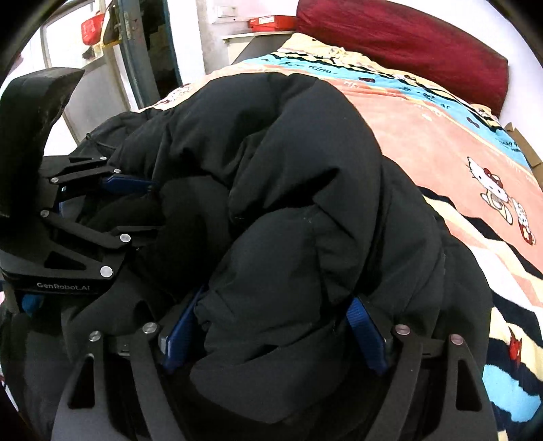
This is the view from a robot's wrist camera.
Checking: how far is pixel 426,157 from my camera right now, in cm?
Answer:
31.4
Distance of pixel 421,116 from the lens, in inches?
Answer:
17.2
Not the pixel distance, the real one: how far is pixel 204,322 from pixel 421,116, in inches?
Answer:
27.2
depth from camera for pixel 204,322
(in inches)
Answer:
3.3
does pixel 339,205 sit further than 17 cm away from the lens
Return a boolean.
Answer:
false
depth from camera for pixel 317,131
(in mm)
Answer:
89
